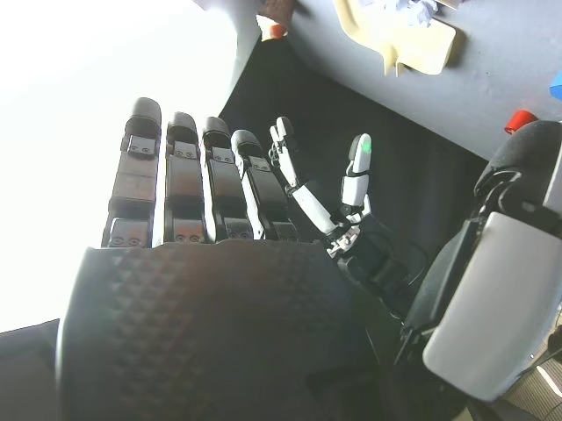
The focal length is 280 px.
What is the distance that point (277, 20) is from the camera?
589 mm

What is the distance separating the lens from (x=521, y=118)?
0.42 metres

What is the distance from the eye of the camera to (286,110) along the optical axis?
90.9 cm
